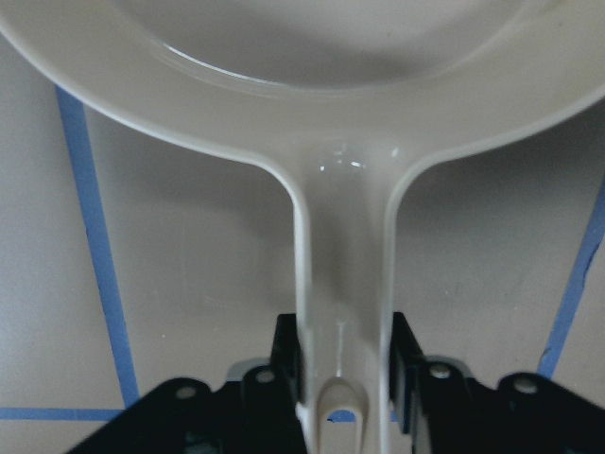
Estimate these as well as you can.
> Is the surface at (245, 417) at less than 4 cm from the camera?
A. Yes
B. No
B.
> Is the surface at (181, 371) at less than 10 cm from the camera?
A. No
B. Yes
A.
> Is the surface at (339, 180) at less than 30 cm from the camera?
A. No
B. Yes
B.
